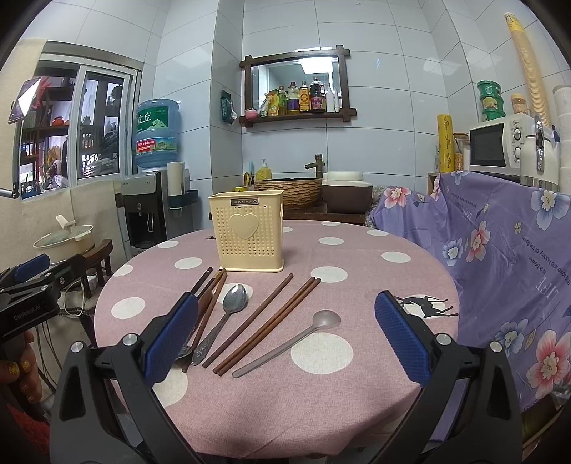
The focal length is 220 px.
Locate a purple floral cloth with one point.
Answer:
(500,267)

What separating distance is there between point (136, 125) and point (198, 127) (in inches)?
14.67

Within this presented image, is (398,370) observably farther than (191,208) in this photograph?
No

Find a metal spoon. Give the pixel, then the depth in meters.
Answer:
[225,318], 0.284 meters

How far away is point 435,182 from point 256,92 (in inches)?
52.03

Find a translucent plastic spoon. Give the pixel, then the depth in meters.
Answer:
(291, 343), 0.240 meters

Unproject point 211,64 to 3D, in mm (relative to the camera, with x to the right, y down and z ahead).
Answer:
(-437, -968, 952)

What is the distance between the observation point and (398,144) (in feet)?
3.964

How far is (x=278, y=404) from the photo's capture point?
155mm

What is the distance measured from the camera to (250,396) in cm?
16.4

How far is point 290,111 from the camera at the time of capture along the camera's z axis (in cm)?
124.3

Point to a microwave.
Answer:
(500, 150)

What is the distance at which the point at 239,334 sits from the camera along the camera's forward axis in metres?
0.256

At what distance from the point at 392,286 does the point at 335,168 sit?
1.133m

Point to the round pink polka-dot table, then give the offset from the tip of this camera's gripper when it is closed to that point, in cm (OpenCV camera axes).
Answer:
[357, 393], offset (6.7, 11.9, 3.0)

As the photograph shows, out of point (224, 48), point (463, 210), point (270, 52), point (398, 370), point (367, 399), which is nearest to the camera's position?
point (367, 399)

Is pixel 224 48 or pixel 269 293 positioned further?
pixel 224 48

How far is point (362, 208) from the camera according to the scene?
36.89 inches

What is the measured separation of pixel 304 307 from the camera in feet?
1.024

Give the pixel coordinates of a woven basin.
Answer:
(289,187)

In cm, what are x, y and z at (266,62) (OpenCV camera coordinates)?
(-14.3, -119.4, 121.7)

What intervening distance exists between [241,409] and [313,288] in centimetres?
24.0

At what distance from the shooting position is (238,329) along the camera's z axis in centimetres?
26.3
